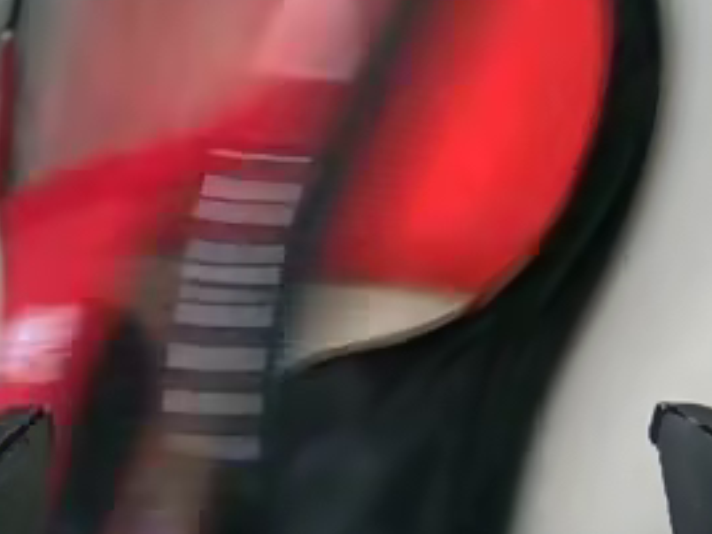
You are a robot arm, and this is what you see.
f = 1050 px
How far off is the ping-pong paddle at column 484, row 38 from whoever took this picture (meters)?
0.262 m
Point column 211, row 474: more than 0.1 m from the lens or not? Yes or no?
yes
Let me know the depth of point column 181, row 373. I need it in meters.
0.214 m
Estimate the distance from the camera to point column 601, row 65. I need it in meters.
0.263 m
